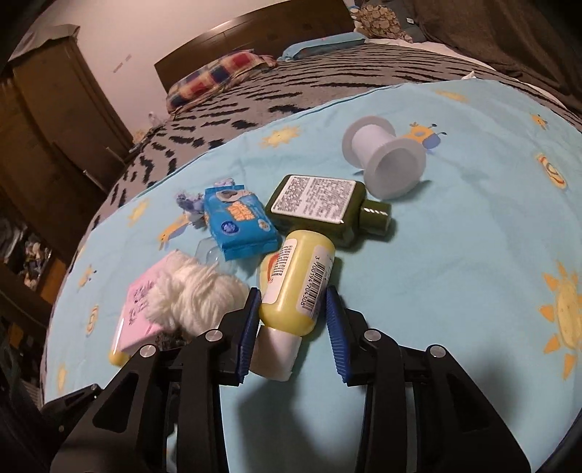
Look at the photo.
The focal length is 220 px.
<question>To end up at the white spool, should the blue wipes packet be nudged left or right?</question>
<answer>right</answer>
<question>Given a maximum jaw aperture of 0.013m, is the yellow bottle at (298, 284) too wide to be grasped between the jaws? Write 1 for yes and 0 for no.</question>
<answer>1</answer>
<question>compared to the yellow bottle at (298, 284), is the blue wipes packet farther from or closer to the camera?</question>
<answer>farther</answer>
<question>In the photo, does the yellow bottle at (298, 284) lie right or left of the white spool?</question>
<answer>left</answer>
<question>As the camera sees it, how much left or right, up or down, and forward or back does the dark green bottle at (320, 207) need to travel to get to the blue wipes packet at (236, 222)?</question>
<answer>left 0.056m, down 0.007m, forward 0.024m</answer>
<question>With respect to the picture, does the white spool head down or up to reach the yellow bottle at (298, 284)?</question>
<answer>down</answer>
